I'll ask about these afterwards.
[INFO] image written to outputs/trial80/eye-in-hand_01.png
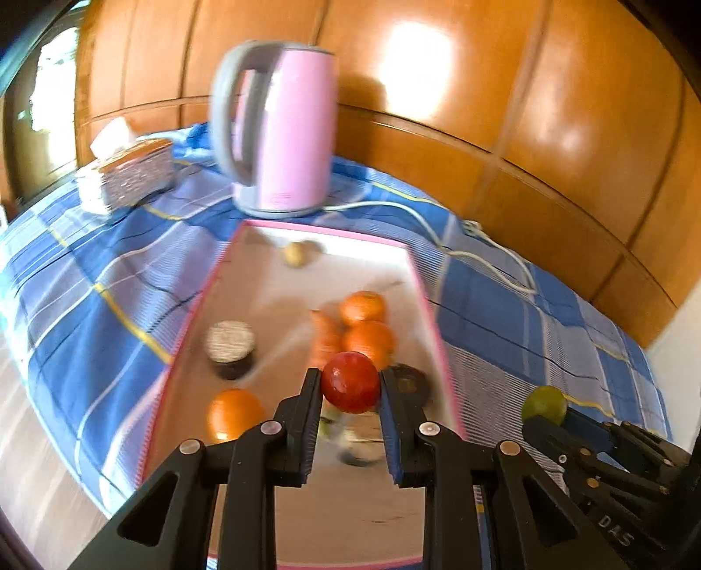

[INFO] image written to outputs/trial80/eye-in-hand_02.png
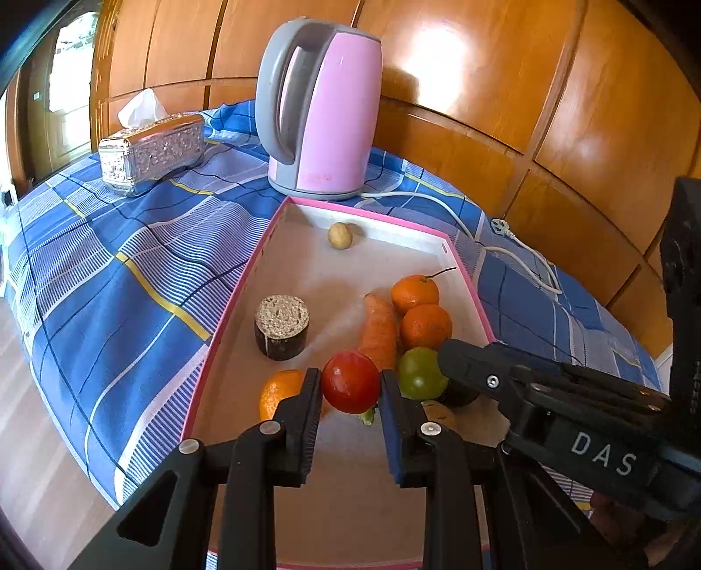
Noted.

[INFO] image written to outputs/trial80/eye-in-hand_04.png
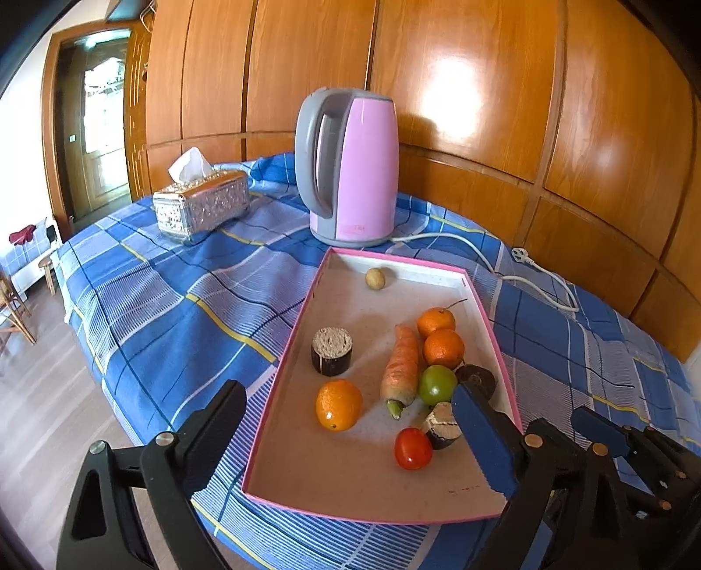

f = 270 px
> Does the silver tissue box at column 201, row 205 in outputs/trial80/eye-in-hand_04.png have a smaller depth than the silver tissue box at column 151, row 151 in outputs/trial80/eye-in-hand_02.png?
No
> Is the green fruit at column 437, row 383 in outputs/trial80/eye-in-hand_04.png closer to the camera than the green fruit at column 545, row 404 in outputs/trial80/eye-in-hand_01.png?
No
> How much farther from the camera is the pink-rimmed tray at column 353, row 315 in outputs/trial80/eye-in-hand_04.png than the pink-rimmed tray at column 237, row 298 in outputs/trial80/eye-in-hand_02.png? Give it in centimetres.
12.1 centimeters
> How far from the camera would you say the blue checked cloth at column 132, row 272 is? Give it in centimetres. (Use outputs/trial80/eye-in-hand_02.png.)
17.4 centimeters
